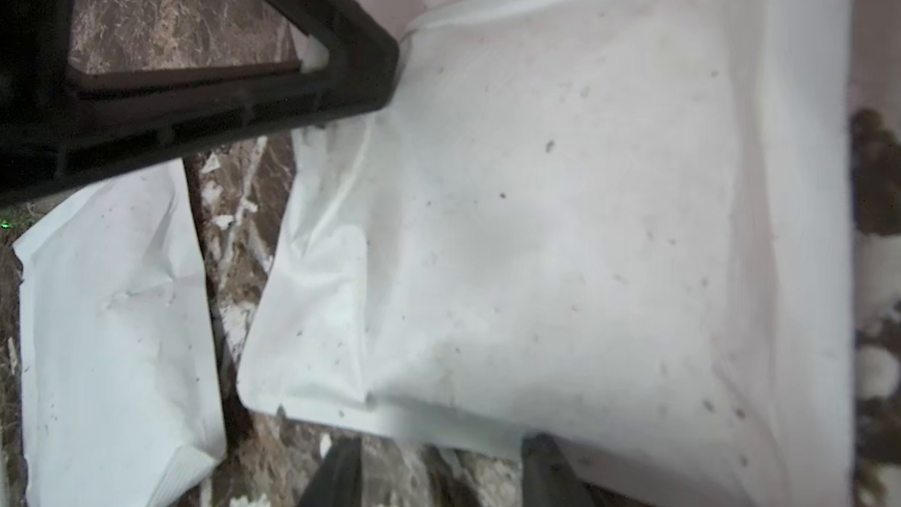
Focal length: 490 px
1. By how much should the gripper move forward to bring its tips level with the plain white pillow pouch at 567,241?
Around 2.2 centimeters
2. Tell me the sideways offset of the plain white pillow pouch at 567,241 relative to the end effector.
2.5 centimeters to the right
